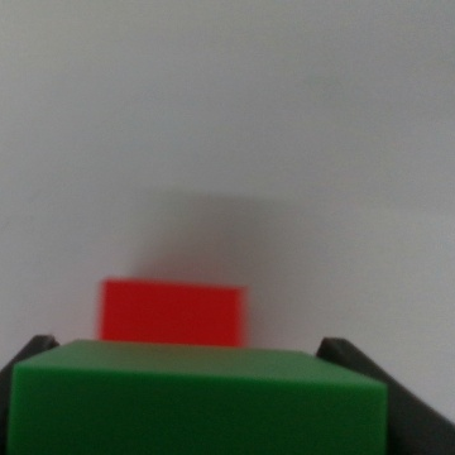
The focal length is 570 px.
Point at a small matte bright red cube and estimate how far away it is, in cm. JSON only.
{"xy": [157, 311], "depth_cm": 17.6}
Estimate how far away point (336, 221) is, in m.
0.245
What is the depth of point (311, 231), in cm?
24.5
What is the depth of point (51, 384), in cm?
8.7
